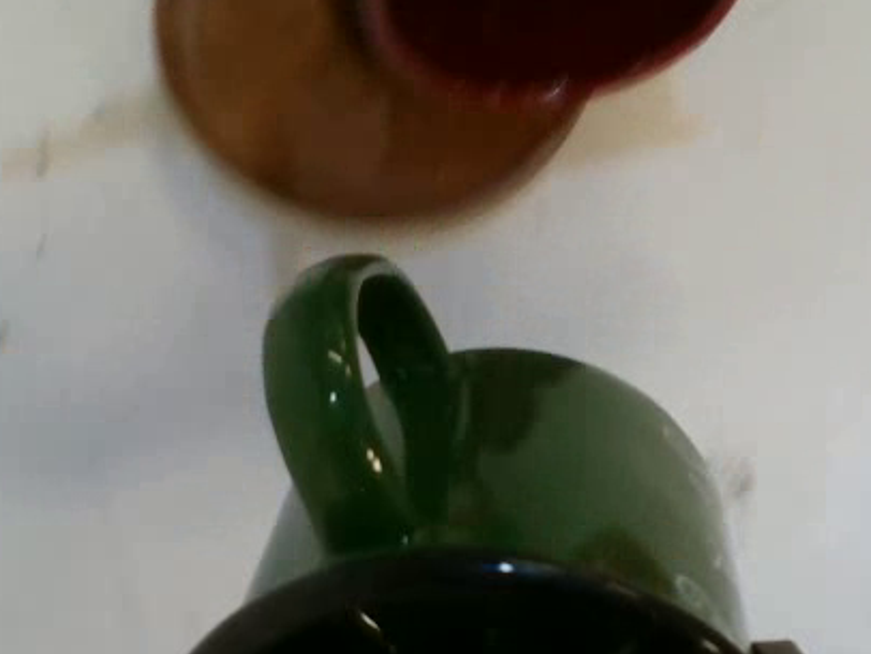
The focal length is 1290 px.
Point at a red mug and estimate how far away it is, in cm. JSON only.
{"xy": [552, 24], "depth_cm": 37.9}
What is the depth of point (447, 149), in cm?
41.3
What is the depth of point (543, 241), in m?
0.416
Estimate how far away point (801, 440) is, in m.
0.394
